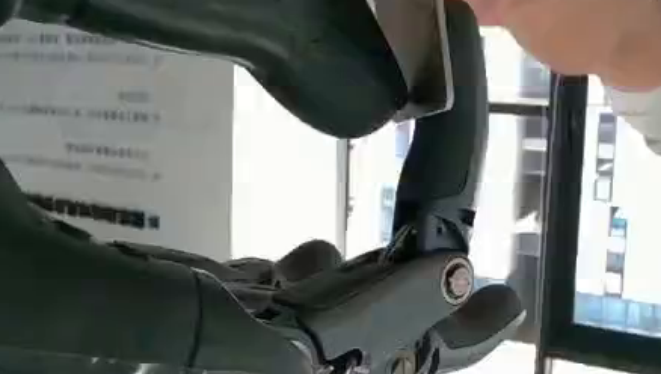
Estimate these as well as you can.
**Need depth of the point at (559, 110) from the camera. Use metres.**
3.552 metres

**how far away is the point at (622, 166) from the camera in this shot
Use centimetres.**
347.8 centimetres

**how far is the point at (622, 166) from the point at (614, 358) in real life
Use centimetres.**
104.0 centimetres

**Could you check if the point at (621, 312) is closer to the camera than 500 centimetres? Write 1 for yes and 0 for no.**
1

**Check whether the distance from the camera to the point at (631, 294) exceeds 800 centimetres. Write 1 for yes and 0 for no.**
0

